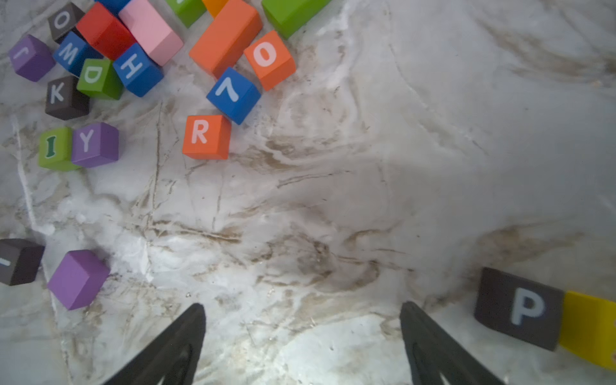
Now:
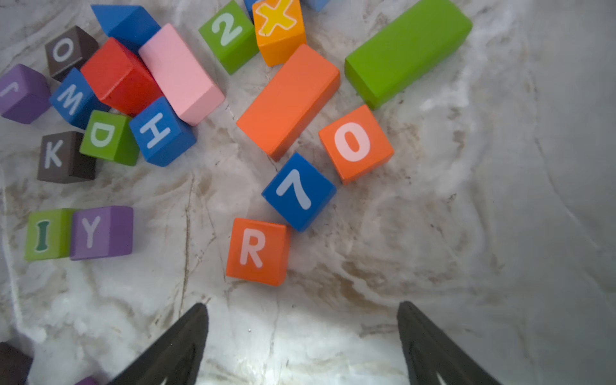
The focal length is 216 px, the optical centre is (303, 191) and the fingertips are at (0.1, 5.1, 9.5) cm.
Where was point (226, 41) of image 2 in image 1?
[181, 0]
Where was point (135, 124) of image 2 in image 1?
[117, 64]
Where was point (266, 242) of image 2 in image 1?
[209, 126]
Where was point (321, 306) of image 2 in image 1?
[252, 172]
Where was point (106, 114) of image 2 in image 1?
[95, 60]
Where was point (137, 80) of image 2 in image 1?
[117, 32]
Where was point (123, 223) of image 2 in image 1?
[110, 136]
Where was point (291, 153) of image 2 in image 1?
[227, 70]
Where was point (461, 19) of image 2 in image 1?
out of view
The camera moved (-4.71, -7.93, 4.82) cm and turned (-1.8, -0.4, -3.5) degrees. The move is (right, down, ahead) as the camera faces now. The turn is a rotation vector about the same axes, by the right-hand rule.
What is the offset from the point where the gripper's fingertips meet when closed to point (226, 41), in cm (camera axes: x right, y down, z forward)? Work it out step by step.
Match in image 1: (181, 0)
Lens distortion: small, but non-square pixels can throw off triangulation
Depth ≈ 13.4 cm
Right of the camera ≈ -4.7 cm
Down from the camera ≈ -8.7 cm
Offset = (right, down, depth) - fingertips = (-4.7, -8.7, 13.4) - (0.1, 5.1, 9.5) = (-4.8, -13.8, 3.9) cm
Would the fingertips close on that exact spot? no
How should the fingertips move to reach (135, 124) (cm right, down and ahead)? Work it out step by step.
Match in image 1: (117, 64)
Lens distortion: small, but non-square pixels can throw off triangulation
Depth ≈ 13.6 cm
Right of the camera ≈ -10.6 cm
Down from the camera ≈ -3.9 cm
Offset = (right, down, depth) - fingertips = (-10.6, -3.9, 13.6) - (0.1, 5.1, 9.5) = (-10.7, -9.0, 4.1) cm
Would the fingertips close on that exact spot? no
